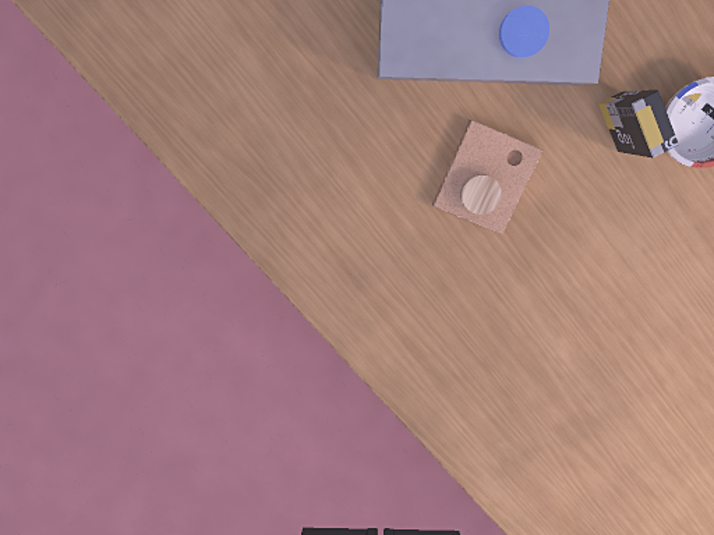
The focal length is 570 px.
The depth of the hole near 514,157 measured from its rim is 0.5 cm.
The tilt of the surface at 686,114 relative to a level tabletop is 0°.
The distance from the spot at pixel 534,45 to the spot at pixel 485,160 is 8.5 cm.
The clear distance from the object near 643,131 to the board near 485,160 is 5.0 cm.
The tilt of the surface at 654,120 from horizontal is 0°.
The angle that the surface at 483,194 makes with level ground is 0°.
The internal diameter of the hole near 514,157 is 1.1 cm.
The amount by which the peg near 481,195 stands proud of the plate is 0.8 cm.
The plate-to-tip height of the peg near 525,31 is 0.6 cm.
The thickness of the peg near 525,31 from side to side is 3.0 cm.
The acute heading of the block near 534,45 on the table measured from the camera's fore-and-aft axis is 89°.
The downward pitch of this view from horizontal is 74°.
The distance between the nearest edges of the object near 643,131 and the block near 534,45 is 2.1 cm.
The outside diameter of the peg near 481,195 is 2.8 cm.
